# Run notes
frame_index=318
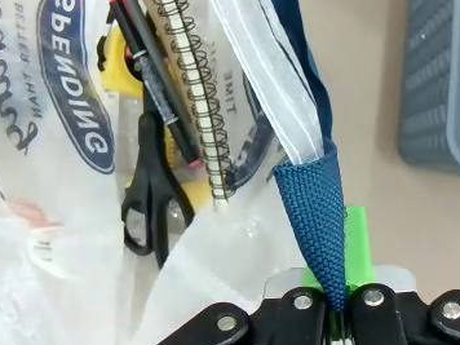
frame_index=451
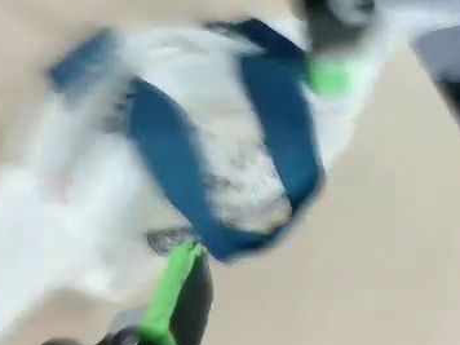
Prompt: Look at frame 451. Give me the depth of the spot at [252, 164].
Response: It's 0.391 m away.

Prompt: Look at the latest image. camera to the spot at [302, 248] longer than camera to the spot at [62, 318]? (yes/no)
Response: yes

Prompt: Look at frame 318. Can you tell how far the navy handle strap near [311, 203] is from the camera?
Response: I'd say 0.113 m.

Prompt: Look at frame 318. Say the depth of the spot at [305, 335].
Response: 0.095 m, roughly.

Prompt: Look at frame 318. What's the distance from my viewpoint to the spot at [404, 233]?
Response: Roughly 0.356 m from the viewpoint.

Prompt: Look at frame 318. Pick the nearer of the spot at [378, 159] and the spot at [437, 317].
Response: The spot at [437, 317] is closer.

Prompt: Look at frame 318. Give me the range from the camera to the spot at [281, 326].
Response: It's about 0.098 m away.

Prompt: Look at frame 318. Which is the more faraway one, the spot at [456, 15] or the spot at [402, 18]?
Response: That would be the spot at [402, 18].

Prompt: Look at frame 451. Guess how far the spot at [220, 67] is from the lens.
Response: It's 0.369 m away.

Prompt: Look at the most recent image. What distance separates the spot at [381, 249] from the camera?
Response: It's roughly 0.558 m from the lens.

